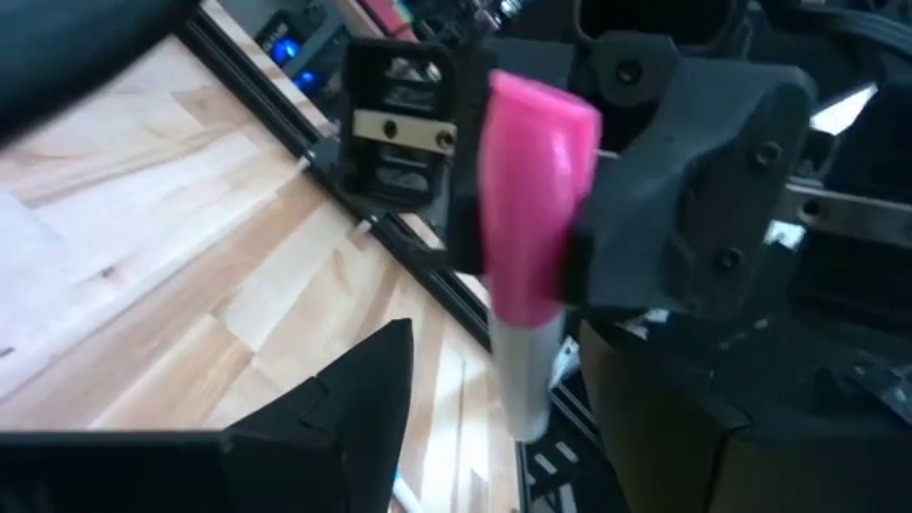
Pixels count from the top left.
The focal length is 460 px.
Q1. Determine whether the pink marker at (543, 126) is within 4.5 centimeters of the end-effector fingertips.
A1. No.

